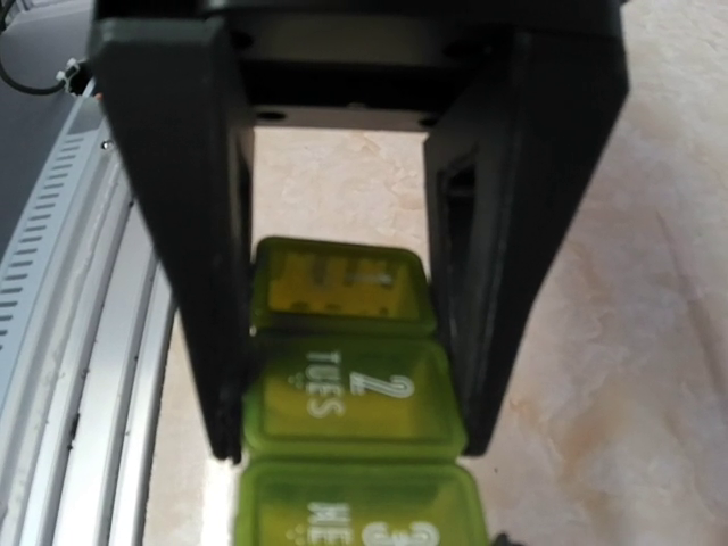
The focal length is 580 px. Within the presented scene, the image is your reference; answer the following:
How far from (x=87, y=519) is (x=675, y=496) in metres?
0.269

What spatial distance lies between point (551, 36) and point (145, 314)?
0.934ft

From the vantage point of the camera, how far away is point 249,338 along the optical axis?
4.21 inches

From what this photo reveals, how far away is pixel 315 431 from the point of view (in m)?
0.096

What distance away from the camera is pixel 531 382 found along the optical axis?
0.276 m

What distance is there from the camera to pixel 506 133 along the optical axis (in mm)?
89

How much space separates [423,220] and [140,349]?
0.181 m

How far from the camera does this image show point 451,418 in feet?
0.338

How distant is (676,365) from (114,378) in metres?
0.293

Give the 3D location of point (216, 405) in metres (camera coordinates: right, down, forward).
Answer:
(-0.025, 0.023, 0.099)

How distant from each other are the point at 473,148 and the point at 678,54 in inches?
18.78

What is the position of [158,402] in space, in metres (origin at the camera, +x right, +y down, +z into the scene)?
(-0.102, 0.065, 0.283)

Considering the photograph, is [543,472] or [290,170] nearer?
[543,472]

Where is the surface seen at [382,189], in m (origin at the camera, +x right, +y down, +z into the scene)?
(0.016, -0.054, 0.370)

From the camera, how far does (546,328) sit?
0.295m

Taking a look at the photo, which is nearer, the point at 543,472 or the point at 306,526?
the point at 306,526

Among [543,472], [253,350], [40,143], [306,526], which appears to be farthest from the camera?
[40,143]

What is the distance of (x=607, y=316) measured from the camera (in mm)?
296

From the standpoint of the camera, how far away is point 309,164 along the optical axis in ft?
1.284

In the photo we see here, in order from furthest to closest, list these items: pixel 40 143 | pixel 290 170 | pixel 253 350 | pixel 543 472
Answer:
1. pixel 40 143
2. pixel 290 170
3. pixel 543 472
4. pixel 253 350

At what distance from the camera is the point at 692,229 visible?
0.331 m

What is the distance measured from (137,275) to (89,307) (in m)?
0.034
